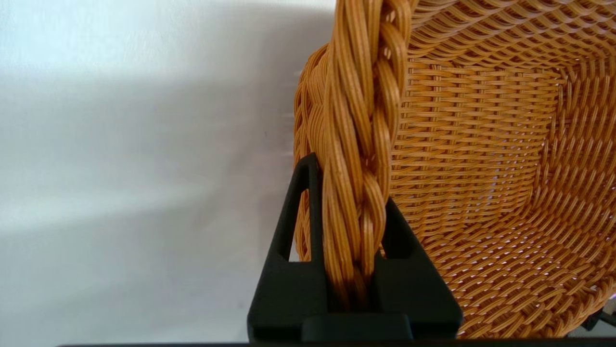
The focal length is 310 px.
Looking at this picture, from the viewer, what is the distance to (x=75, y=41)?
4.24 inches

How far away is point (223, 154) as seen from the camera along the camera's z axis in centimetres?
14.6

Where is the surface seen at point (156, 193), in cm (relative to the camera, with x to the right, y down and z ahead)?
(-6.8, 0.7, 13.5)

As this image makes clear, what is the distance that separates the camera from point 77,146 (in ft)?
0.376

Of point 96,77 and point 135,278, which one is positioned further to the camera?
point 135,278

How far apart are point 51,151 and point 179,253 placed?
2.60 inches

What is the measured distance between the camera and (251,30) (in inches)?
5.39

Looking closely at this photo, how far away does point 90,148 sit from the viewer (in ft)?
0.384

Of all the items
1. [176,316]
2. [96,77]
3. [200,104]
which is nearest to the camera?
[96,77]

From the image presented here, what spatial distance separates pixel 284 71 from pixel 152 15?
0.058 metres

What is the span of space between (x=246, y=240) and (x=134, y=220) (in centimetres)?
5.4

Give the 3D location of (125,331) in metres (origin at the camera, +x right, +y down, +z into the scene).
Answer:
(-0.088, 0.072, 0.145)

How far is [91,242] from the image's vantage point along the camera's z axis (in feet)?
0.418

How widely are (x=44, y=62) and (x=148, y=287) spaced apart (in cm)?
10.0

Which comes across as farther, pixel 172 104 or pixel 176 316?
pixel 176 316

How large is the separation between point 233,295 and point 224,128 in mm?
91

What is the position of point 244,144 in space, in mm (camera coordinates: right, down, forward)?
(-33, -16, 150)

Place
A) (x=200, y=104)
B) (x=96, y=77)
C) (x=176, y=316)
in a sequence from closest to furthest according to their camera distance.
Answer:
(x=96, y=77), (x=200, y=104), (x=176, y=316)

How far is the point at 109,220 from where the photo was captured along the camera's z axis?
129mm

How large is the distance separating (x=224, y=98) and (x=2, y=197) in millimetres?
86

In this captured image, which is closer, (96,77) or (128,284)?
(96,77)

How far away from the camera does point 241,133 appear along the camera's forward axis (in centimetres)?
14.7

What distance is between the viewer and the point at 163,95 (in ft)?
0.411
